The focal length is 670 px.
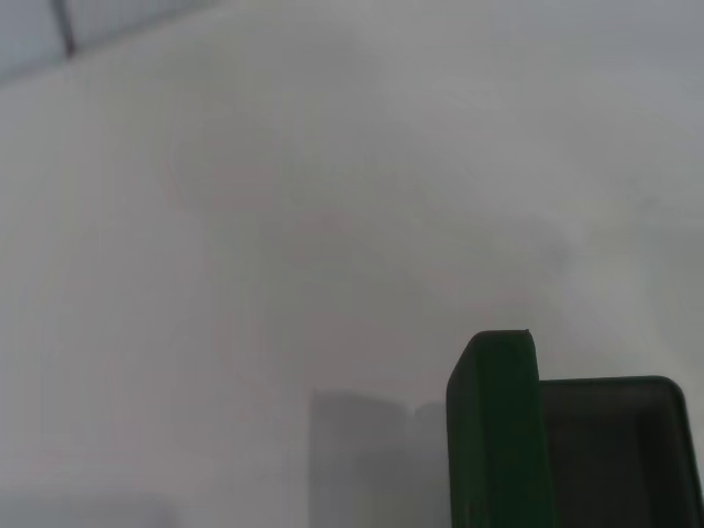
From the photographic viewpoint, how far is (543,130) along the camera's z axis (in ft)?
1.32

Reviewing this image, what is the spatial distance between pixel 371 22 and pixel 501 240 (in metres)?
0.18

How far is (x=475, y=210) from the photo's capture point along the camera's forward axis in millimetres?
396

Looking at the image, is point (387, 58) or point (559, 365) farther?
point (387, 58)

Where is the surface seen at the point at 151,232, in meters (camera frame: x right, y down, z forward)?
(-0.110, -0.019, 0.381)

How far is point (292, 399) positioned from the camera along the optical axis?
13.23 inches

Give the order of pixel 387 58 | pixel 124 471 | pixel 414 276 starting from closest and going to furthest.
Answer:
pixel 124 471 < pixel 414 276 < pixel 387 58

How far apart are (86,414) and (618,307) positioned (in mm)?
282

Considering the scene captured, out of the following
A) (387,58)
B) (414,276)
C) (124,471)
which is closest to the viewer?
(124,471)

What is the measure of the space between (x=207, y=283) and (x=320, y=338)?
7.0cm

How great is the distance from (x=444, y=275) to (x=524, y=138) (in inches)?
3.88

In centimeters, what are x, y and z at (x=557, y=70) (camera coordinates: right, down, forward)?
(13.5, -12.5, 43.0)

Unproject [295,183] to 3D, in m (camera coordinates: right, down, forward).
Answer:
(-0.030, -0.050, 0.402)

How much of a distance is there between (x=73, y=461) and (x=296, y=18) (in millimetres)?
317

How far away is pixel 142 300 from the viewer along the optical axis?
360mm

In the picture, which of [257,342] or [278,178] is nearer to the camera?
[257,342]

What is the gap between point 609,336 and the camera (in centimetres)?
35.8

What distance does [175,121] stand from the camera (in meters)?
0.42

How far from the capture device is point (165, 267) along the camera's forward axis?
0.37 m

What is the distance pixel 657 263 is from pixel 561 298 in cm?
6.0

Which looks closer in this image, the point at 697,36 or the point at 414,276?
the point at 414,276

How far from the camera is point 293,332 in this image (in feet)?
1.17

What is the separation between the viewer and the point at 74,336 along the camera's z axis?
1.147 feet
